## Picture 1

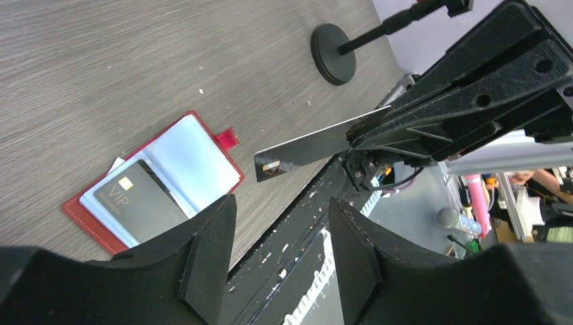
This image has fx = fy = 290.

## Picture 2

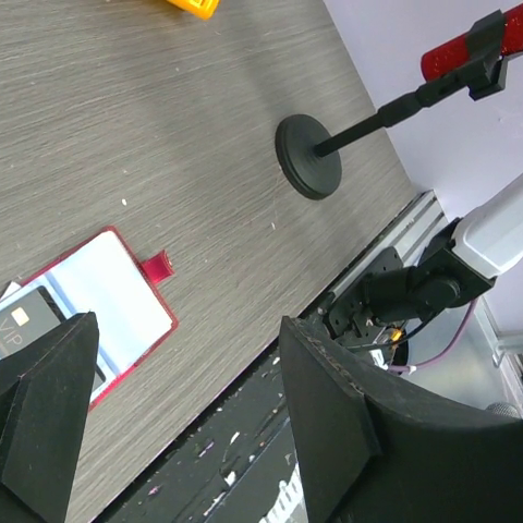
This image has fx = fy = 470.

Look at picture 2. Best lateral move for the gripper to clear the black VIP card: right.
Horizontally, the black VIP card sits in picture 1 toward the left.
